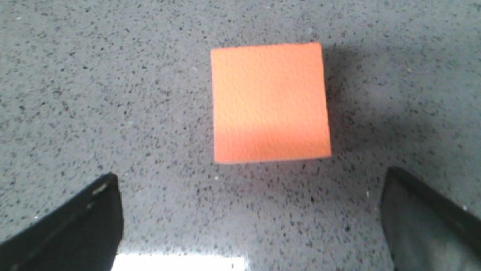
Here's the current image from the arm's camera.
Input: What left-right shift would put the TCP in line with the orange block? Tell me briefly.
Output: Around 0.7 centimetres right.
